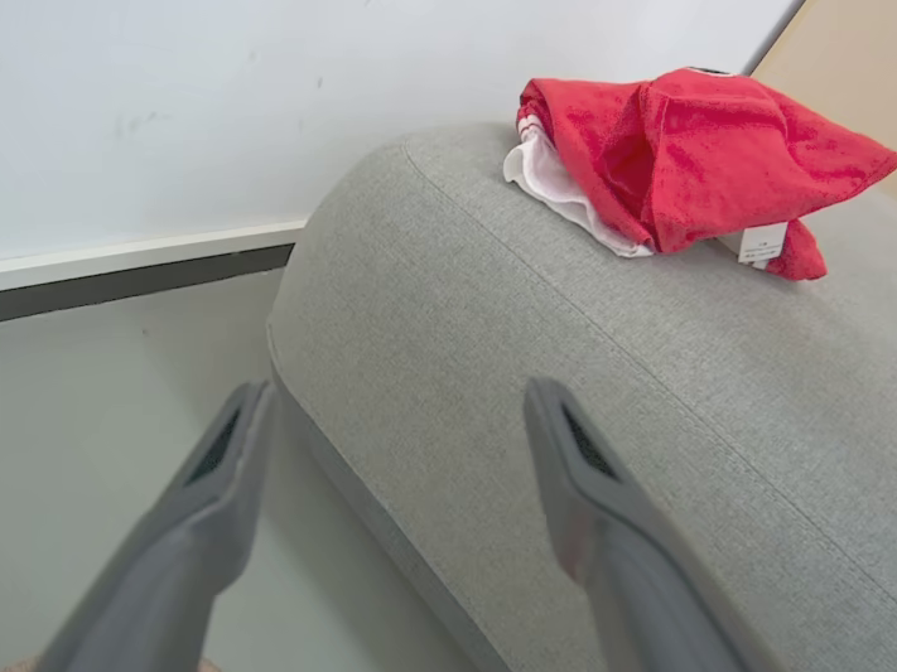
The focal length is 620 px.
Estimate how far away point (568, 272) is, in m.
0.381
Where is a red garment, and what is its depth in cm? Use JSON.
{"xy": [702, 156], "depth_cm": 37.4}
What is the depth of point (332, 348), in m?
0.470
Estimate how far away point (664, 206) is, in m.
0.370
